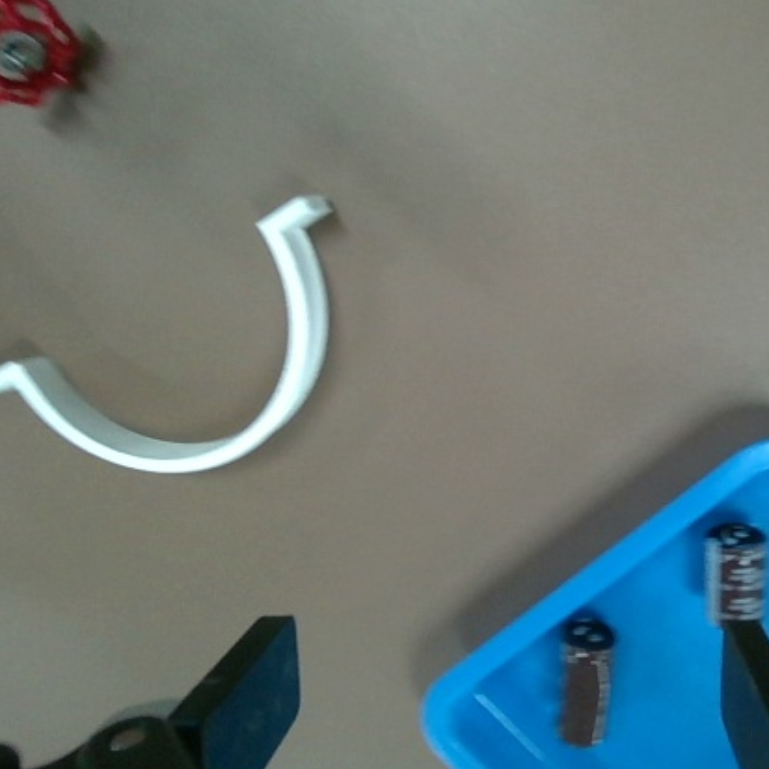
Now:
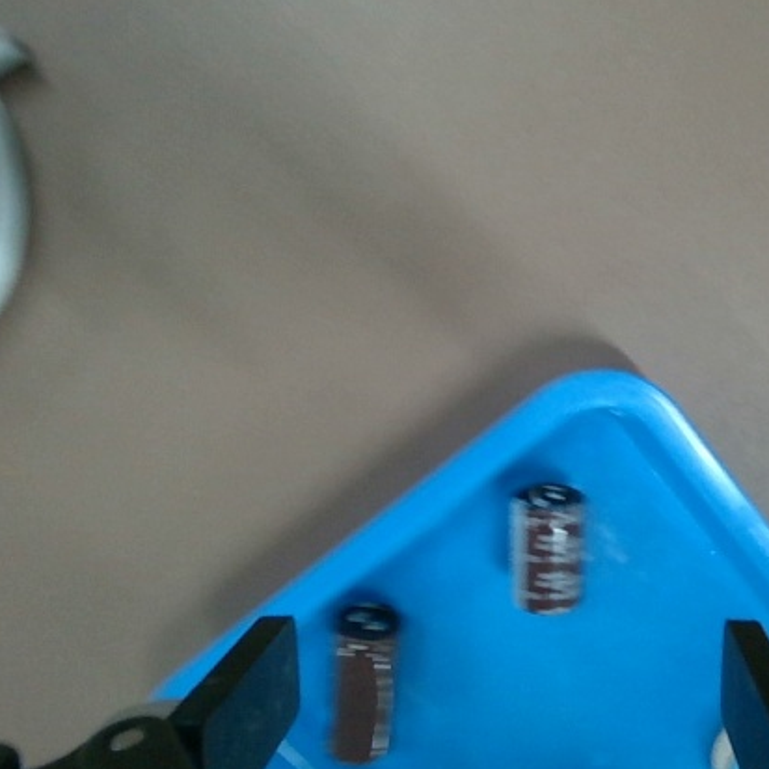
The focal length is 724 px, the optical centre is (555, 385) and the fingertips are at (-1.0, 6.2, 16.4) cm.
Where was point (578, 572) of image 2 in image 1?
[762, 597]
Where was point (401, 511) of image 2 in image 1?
[624, 552]
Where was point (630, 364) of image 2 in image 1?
out of view
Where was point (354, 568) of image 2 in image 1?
[580, 596]
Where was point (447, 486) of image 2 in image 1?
[661, 533]
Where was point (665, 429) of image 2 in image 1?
out of view
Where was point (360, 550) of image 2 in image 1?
[584, 582]
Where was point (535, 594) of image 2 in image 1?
[727, 615]
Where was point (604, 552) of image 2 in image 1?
out of view
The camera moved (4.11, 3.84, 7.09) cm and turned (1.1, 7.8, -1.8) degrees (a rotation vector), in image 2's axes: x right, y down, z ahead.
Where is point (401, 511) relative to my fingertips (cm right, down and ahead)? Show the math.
In image 1: (624, 552)
Lens distortion: small
With the camera's turn undone = (624, 552) rotated by (-1.1, -7.8, 1.8) degrees = (520, 567)
Parallax in x = 520 − 401 = 119 px
Pixels from centre = 520 − 555 = -35 px
Depth = (focal length × move right − pixels from centre × move ahead) / parallax = (724 × 4.11 − (-35) × 7.09) / 119 = (2975.64 − (-248.15)) / 119 = 3223.79 / 119 = 27.1 cm
Right of the camera = (x − centre x) × depth / focal length = (401 − 555) × 27.1 / 724 = -5.8 cm
Down from the camera = (y − centre y) × depth / focal length = (511 − 385) × 27.1 / 724 = 4.7 cm
From the fingertips = (right, down, depth) − fingertips = (-5.8, 4.7, 27.1) − (-1.0, 6.2, 16.4) = (-4.8, -1.5, 10.7) cm
Between the fingers? no
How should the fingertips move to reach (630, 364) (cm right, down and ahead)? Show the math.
In image 1: out of view, so can't triangulate
Estimated depth ≈ 29.9 cm
Right of the camera = (x − centre x) × depth / focal length = (630 − 555) × 29.9 / 724 = 3.1 cm
Down from the camera = (y − centre y) × depth / focal length = (364 − 385) × 29.9 / 724 = -0.9 cm
From the fingertips = (right, down, depth) − fingertips = (3.1, -0.9, 29.9) − (-1.0, 6.2, 16.4) = (4.1, -7.1, 13.5) cm
Between the fingers? no
